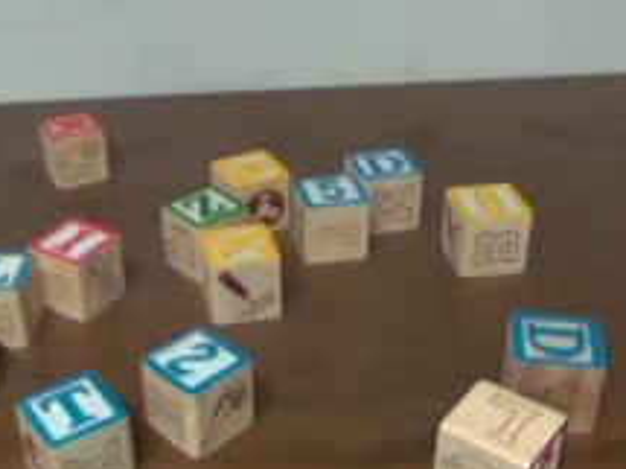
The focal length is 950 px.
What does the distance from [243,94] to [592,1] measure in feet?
0.73

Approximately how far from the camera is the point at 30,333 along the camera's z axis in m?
0.39

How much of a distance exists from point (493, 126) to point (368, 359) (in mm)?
234

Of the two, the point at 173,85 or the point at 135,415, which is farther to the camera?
the point at 173,85

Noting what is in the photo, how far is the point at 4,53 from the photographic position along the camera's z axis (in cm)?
59.0

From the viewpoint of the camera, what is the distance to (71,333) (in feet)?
1.30

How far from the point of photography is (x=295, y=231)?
454 millimetres

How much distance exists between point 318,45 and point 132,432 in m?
0.34

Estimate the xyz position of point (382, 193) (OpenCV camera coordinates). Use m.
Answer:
(0.031, -0.019, 0.457)

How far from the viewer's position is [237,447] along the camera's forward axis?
0.34 meters

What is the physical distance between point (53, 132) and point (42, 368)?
16.7 centimetres

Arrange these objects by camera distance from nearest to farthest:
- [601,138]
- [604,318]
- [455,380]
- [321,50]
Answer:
[455,380] → [604,318] → [601,138] → [321,50]

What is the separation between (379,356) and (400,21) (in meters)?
0.29

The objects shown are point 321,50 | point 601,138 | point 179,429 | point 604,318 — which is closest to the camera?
point 179,429

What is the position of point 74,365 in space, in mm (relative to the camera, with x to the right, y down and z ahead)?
(-99, 54, 380)

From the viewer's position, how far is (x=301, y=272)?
44.1 centimetres

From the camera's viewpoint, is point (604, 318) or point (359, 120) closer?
point (604, 318)

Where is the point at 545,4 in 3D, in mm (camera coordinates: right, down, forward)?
(141, -143, 617)

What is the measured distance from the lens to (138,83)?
61.2 cm

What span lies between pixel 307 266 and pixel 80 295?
0.11 m

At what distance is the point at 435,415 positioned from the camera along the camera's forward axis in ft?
1.19

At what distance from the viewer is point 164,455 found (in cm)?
33.8
